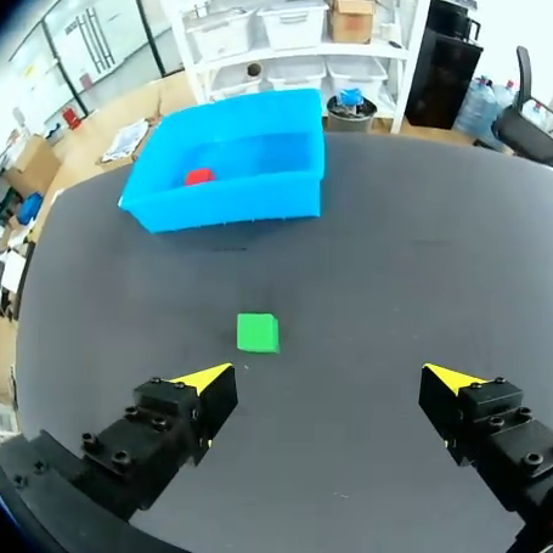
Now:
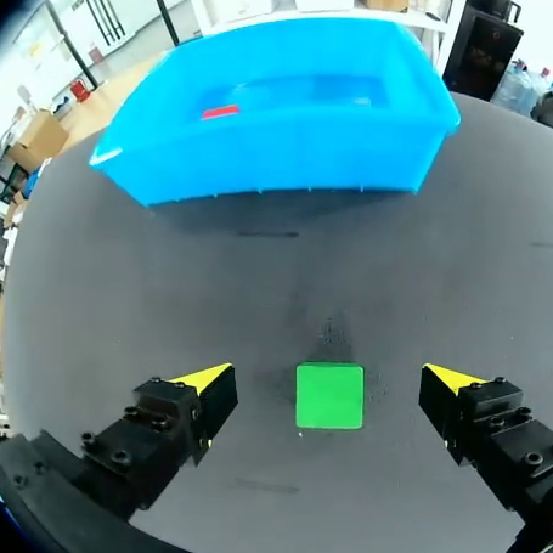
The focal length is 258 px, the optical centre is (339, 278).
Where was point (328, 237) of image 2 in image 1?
[265, 249]
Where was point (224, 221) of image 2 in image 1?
[206, 243]
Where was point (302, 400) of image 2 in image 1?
[241, 332]
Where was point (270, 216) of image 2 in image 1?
[232, 239]
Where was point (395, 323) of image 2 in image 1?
[301, 297]
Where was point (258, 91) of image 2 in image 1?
[226, 151]
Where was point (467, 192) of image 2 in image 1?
[360, 213]
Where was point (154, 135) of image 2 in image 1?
[165, 193]
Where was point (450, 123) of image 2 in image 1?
[318, 177]
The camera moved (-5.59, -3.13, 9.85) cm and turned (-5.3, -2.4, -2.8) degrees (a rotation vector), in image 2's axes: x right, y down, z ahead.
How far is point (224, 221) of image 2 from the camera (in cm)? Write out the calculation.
In image 1: (206, 243)
Lens distortion: too large to triangulate
Estimated depth ≈ 15.4 cm
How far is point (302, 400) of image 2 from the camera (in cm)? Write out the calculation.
In image 1: (241, 332)
Lens distortion: too large to triangulate
Estimated depth ≈ 10.1 cm
